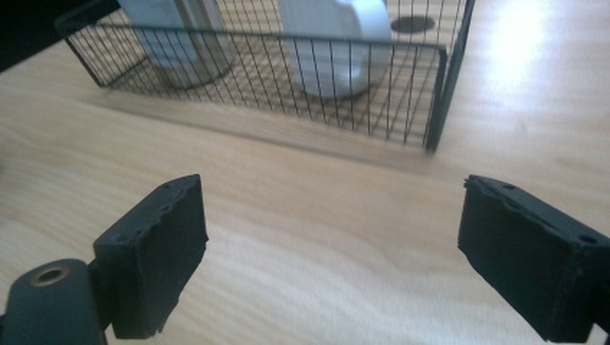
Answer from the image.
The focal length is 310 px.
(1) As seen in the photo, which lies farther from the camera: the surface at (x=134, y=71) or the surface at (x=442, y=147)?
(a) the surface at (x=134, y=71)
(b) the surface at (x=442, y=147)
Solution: a
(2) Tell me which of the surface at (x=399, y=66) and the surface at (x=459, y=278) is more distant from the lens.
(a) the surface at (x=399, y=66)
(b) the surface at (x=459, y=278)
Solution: a
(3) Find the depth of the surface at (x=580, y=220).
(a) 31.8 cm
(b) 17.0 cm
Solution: b
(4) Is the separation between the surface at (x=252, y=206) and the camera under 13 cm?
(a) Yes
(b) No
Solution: b
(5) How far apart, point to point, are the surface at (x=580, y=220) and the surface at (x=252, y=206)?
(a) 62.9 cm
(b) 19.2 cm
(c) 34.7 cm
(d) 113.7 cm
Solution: b
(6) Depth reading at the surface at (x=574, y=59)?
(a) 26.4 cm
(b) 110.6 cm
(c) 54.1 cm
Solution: a
